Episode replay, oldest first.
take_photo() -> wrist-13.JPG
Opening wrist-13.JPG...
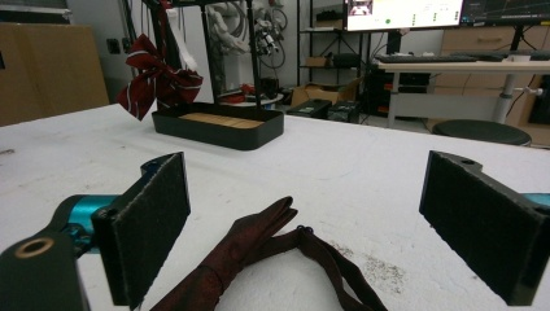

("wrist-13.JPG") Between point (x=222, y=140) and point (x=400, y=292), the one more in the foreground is point (x=400, y=292).
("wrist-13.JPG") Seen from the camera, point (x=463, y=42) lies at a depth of 2031 mm.
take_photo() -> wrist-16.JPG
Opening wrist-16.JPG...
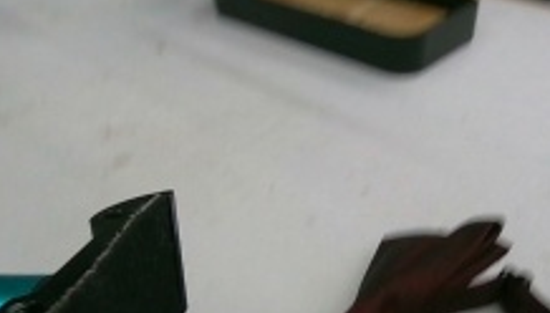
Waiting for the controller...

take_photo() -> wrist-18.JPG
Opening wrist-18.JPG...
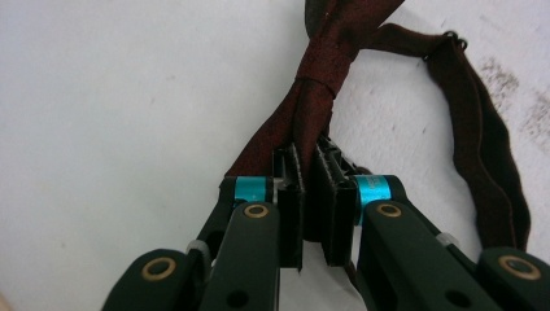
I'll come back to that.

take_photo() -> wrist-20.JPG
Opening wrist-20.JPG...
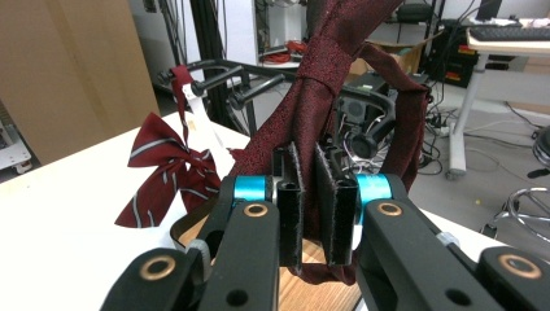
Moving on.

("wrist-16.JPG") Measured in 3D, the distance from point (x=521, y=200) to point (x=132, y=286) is 205 mm.
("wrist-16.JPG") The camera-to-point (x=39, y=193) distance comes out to 279 mm.
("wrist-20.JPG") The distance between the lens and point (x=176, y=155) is 295 mm.
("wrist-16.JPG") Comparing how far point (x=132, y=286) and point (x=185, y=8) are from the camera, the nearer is point (x=132, y=286).
